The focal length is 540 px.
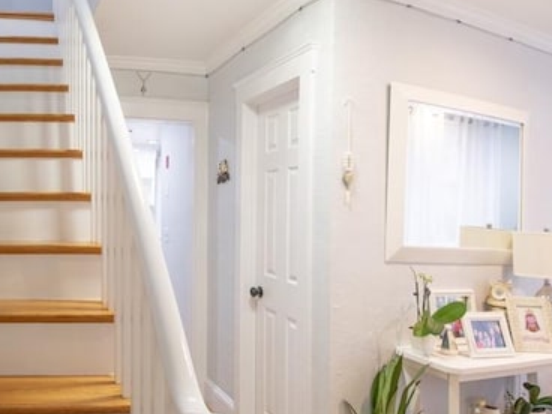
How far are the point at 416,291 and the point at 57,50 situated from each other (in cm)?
250

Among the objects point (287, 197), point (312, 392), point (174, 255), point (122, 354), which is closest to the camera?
point (122, 354)

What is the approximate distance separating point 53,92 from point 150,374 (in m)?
2.08

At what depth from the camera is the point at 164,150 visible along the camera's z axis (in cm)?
517

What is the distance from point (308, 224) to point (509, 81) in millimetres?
1395

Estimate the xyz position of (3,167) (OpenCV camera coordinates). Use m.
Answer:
(-1.14, -0.17, 2.28)

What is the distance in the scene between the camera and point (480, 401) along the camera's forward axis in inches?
101

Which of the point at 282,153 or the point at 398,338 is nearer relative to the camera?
the point at 398,338

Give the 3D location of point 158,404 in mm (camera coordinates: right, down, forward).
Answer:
(-221, 372, 1007)

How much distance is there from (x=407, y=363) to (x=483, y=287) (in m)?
0.66

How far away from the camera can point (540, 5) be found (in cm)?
253

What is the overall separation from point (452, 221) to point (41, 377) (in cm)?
192

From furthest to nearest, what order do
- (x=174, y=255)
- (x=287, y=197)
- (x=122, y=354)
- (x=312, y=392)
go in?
(x=174, y=255) > (x=287, y=197) > (x=312, y=392) > (x=122, y=354)

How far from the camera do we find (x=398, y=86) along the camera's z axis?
2.42 m

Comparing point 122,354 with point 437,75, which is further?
point 437,75

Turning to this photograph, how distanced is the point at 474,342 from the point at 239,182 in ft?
5.16

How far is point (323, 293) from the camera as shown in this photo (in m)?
2.33

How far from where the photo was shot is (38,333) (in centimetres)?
165

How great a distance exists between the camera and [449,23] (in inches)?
103

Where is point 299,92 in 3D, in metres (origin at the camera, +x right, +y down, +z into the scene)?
(0.11, -0.55, 2.61)

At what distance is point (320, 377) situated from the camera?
2340 mm

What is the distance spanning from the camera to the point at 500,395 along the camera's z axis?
2.77m

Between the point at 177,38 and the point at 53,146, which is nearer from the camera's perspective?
the point at 53,146
